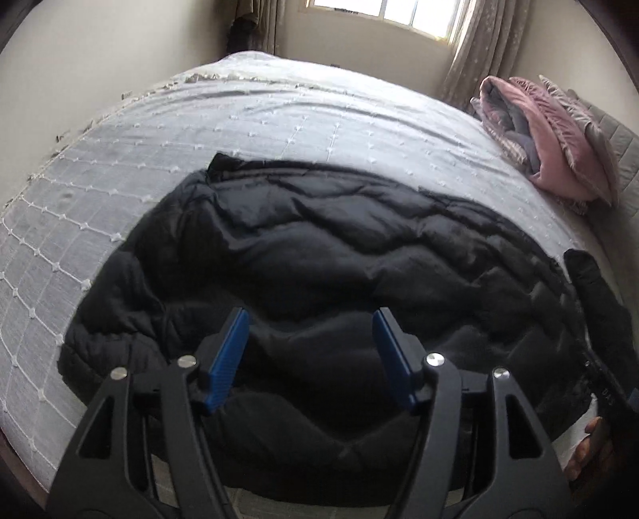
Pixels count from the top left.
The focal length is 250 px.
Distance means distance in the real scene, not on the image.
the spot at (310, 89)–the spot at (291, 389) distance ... 86.0 centimetres.
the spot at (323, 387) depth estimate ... 15.3 centimetres.
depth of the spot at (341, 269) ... 20.4 centimetres.
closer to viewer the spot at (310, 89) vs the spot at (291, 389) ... The spot at (291, 389).
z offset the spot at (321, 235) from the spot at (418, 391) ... 16.2 centimetres.
